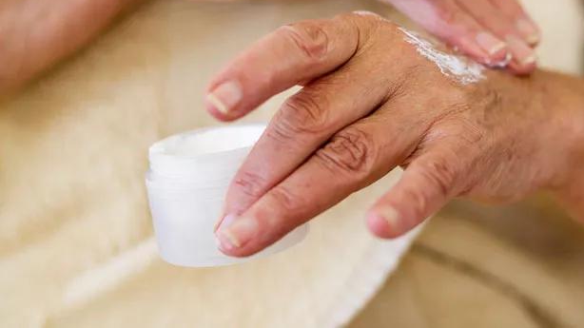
[request] If you measured from the camera, would the white plastic container or the spot at column 117, row 129 be closer? Use a full sentence.
[reply] Of the white plastic container and the spot at column 117, row 129, the lower depth value goes to the white plastic container.
[request] please estimate depth for the spot at column 165, row 77
Roughly is fine. Use a full sentence.
[reply] Seen from the camera, the spot at column 165, row 77 lies at a depth of 61 centimeters.
[request] Which is farther from the spot the photo was taken from, the spot at column 181, row 225 or the spot at column 71, row 156? Use a full sentence.
[reply] Out of the spot at column 181, row 225 and the spot at column 71, row 156, the one further from the camera is the spot at column 71, row 156.
[request] Distance from the spot at column 181, row 225 to the white plastic container located at column 199, row 193? Roughly is fine. Use a full sentence.
[reply] Measured point to point, the white plastic container located at column 199, row 193 and the spot at column 181, row 225 are 2 centimeters apart.
